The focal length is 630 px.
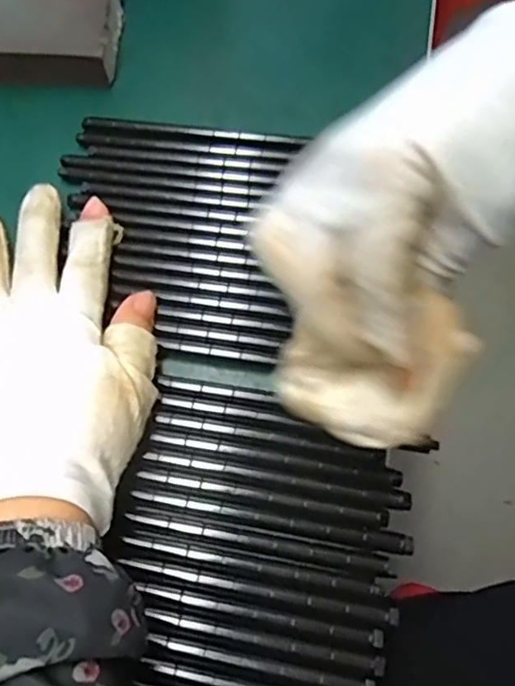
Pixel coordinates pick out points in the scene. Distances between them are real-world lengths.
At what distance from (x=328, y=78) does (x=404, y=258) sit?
0.622 ft

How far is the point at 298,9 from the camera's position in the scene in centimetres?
36.9

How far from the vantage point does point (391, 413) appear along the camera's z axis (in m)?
0.22

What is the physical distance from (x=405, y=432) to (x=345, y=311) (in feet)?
0.15

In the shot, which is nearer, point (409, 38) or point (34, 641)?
point (34, 641)

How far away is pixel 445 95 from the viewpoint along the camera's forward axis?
19.7cm

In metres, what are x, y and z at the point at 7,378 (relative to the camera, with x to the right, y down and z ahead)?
(-0.100, 0.014, 0.247)

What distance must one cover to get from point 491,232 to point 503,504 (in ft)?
2.93

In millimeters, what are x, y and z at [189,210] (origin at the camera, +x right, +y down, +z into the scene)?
(-34, -66, 306)

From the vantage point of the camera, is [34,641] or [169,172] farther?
[169,172]

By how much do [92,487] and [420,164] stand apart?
0.513 feet

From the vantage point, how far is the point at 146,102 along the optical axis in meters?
0.33

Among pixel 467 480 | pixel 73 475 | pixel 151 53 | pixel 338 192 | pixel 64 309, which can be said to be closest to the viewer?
pixel 338 192

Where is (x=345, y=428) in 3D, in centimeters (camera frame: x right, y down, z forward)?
(3.1, 3.0, 22.9)

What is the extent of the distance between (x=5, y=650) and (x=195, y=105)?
0.27 metres

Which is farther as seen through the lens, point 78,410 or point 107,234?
point 107,234

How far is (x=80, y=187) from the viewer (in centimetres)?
31.3

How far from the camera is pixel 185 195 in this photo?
1.013 ft

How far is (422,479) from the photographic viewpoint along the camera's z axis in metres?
1.01

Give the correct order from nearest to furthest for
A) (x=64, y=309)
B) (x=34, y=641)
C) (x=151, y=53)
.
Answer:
(x=34, y=641)
(x=64, y=309)
(x=151, y=53)

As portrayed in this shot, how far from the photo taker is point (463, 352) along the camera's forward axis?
0.21 meters

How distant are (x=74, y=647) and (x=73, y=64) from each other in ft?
0.94

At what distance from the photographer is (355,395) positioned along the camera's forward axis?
8.87 inches
